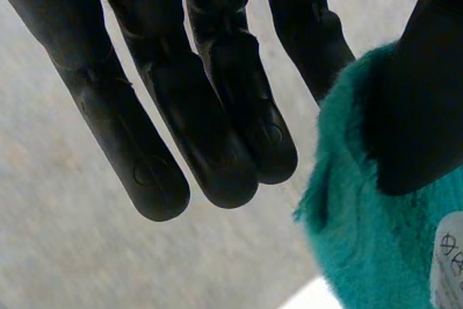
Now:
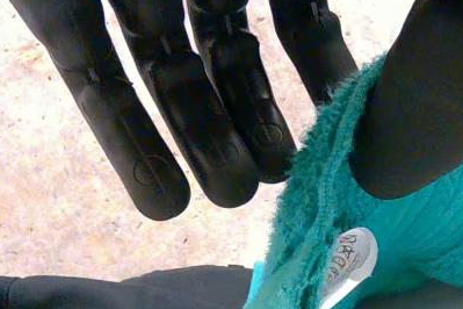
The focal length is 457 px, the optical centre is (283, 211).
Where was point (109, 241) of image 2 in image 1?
[146, 302]
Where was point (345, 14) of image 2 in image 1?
hidden
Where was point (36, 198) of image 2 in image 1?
[80, 274]
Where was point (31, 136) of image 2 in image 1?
[70, 222]
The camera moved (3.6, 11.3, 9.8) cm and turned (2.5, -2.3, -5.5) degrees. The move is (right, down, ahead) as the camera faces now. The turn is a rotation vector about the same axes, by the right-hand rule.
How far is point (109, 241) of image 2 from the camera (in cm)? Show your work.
Match in image 1: (146, 302)
Lens distortion: small
Corrected for the turn = (146, 302) rotated by (-2.5, 2.3, 5.5) degrees = (156, 309)
Disparity in y = 309 - 241 = 68 px
Pixels from centre = 309 - 211 = 98 px
Depth = (focal length × move down - pixels from centre × move ahead) / disparity = (457 × 11.3 - 98 × 9.8) / 68 = (5164.1 - 960.4) / 68 = 4203.7 / 68 = 61.8 cm
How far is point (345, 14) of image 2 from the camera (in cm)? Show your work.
Match in image 1: hidden, so can't triangulate
Depth by eye ≈ 69.8 cm
